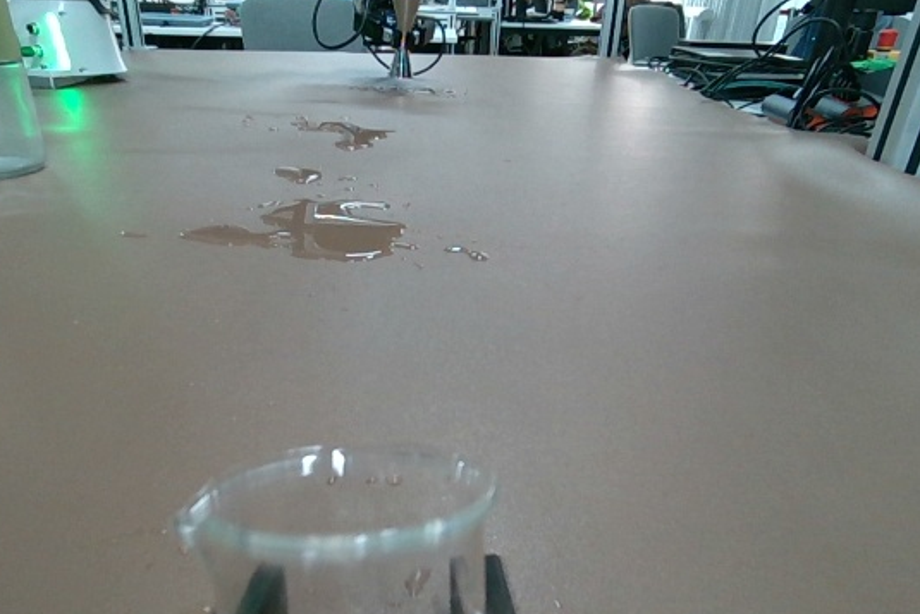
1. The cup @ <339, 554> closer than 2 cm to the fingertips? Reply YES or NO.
NO
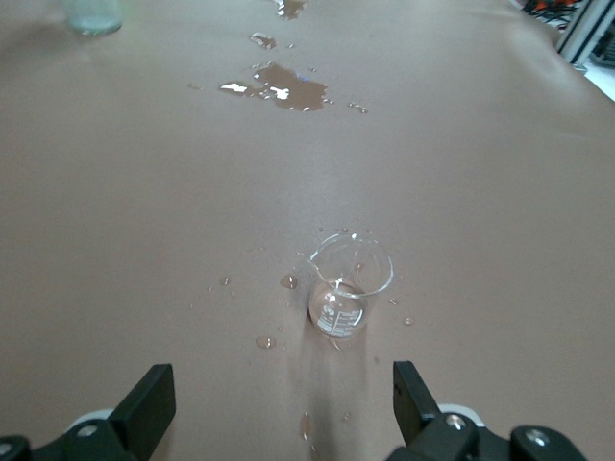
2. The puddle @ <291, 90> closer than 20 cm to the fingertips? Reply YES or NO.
NO
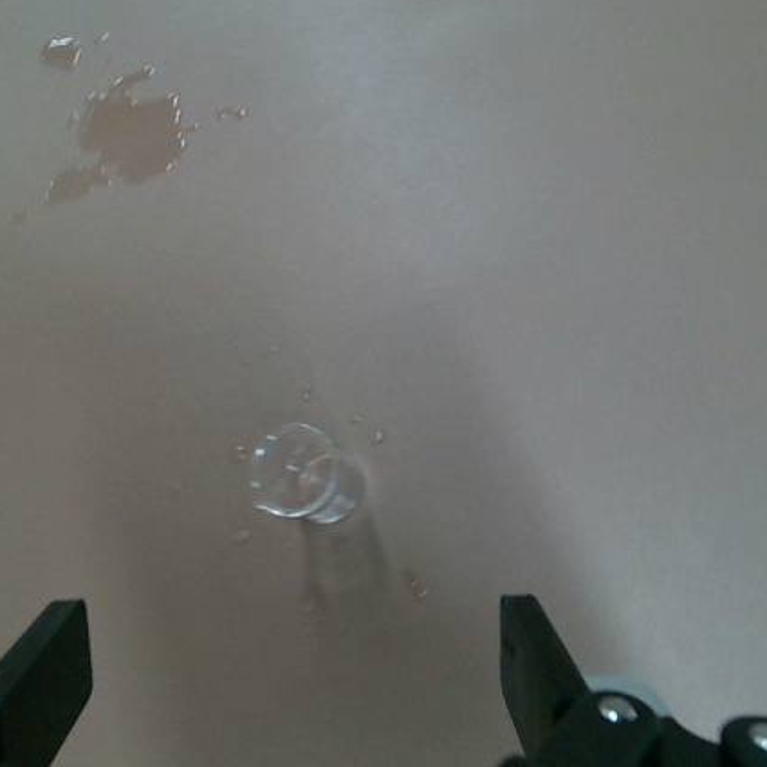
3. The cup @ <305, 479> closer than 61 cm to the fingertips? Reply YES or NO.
YES
